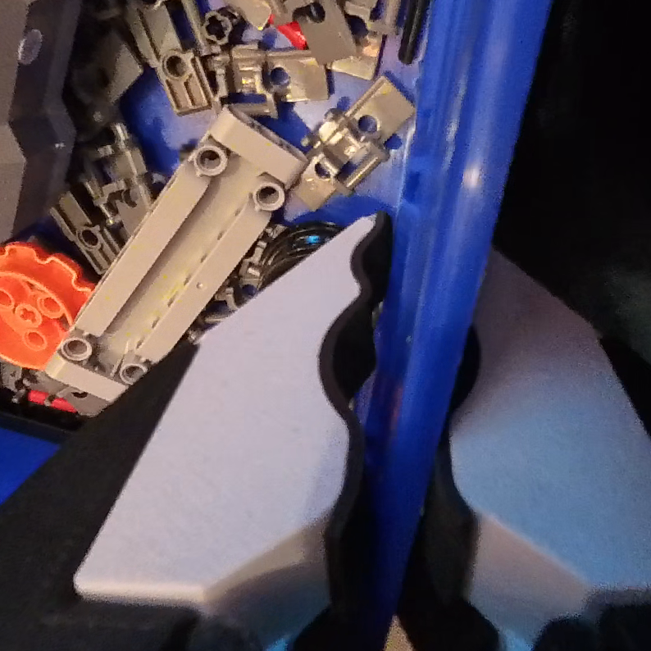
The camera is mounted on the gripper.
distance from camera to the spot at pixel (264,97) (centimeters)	15
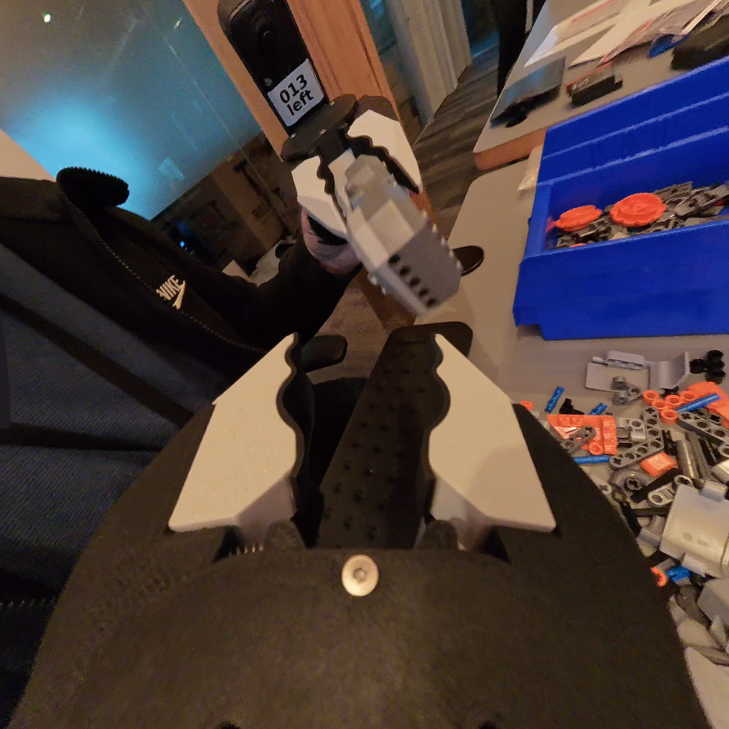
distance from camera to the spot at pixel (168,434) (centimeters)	26
